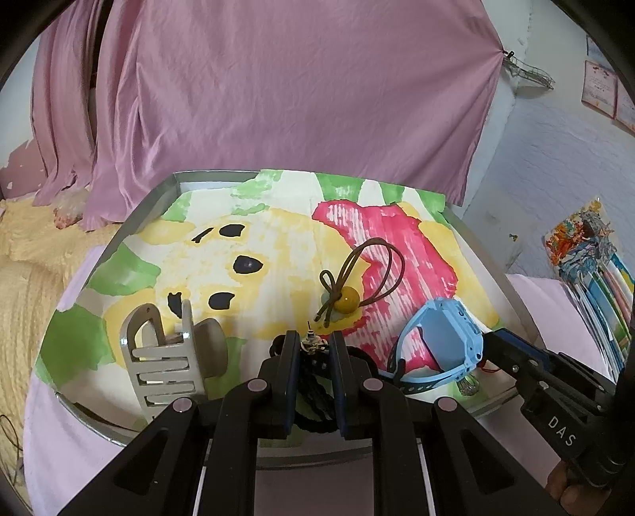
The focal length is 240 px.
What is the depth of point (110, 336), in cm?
10.8
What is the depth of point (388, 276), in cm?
21.1
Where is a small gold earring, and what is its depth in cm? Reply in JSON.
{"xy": [312, 344], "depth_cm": 12.7}
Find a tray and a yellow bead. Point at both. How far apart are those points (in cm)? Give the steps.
Tray: pixel (159, 191), depth ≈ 19.8 cm
Yellow bead: pixel (347, 302), depth ≈ 15.2 cm
Gap in the image plane ≈ 20.3 cm
Depth gap = 19.8 − 15.2 = 4.6 cm
Total distance = √(gap in the image plane² + depth gap²) = √(20.3² + 4.6²) = 20.8 cm
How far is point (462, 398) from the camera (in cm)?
13.3
